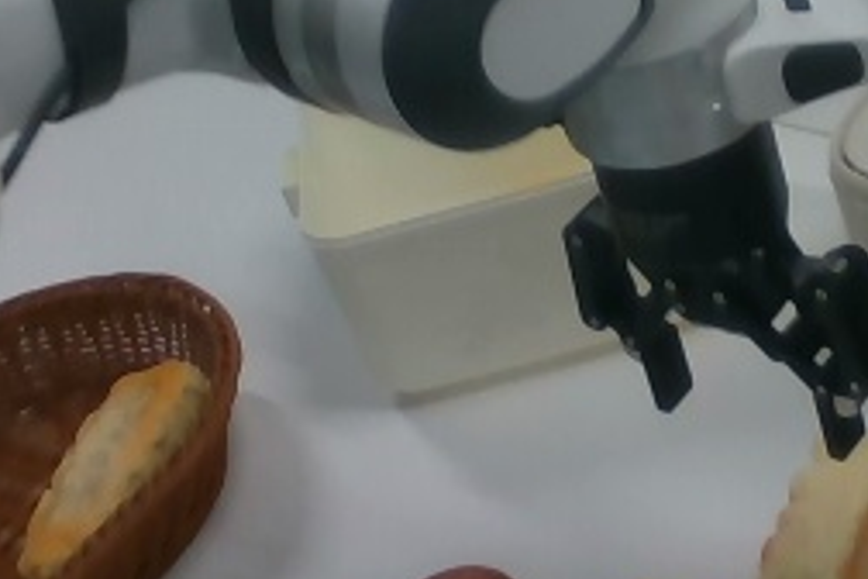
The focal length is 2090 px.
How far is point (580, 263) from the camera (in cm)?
90.6
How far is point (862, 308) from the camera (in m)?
0.839
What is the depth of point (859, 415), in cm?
87.4
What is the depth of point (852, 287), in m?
0.831
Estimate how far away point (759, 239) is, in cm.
83.1
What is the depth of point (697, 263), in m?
0.826
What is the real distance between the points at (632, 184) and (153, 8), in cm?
19.5
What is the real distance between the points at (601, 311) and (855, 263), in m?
0.138
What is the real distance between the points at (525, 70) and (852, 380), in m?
0.228
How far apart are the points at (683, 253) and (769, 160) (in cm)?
5.0
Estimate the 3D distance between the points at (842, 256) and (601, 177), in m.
0.101
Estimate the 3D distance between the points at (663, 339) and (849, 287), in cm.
12.7
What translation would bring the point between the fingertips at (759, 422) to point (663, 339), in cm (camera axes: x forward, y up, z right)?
0.9, 3.5, -4.2
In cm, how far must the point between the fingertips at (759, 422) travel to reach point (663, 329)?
5.9
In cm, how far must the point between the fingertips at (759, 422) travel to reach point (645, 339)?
6.2
